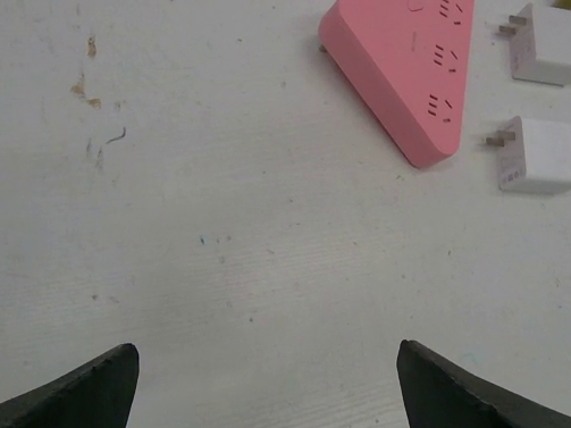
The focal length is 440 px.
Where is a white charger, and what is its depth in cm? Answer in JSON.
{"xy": [539, 151], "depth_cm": 33.8}
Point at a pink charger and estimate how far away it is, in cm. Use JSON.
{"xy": [401, 49], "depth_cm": 31.1}
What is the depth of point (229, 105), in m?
0.319
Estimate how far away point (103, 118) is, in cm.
29.7
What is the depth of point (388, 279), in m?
0.328
